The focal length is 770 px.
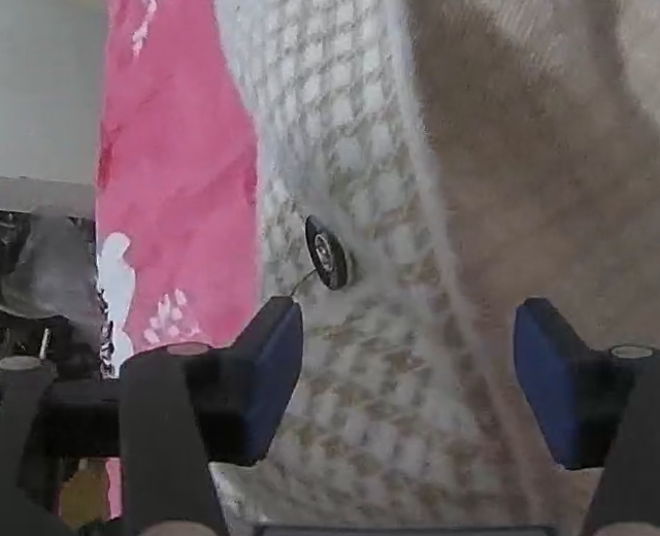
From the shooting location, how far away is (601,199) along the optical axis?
0.615ft

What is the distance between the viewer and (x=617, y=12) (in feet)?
0.63

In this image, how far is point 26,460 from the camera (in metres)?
0.08

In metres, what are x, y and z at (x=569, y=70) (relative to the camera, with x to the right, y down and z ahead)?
(0.063, -0.052, 0.189)

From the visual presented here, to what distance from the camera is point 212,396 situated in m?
0.10

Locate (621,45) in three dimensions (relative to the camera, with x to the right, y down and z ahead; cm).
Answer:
(7.9, -6.0, 19.1)

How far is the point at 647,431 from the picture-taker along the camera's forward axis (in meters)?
0.08

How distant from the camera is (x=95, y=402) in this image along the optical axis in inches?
3.64

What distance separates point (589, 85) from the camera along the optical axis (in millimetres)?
189

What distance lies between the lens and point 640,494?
0.219 feet

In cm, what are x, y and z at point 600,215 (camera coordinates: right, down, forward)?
(6.9, -1.3, 18.7)

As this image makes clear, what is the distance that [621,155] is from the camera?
0.18 metres
